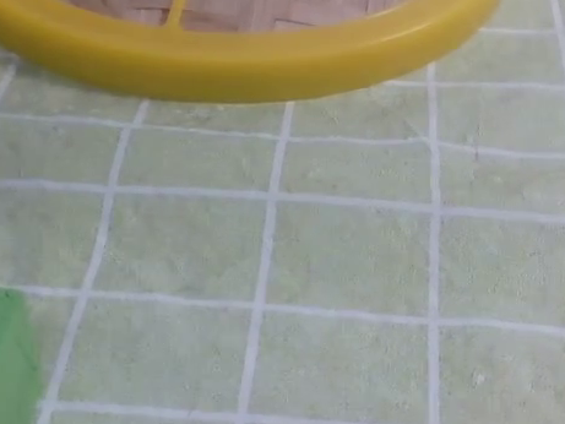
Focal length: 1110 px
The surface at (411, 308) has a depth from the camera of 31.0cm.
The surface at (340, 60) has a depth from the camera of 38.8cm.
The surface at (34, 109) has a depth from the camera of 38.1cm.
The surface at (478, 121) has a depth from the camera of 38.0cm.
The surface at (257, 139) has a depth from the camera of 36.8cm.
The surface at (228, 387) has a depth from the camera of 28.6cm.
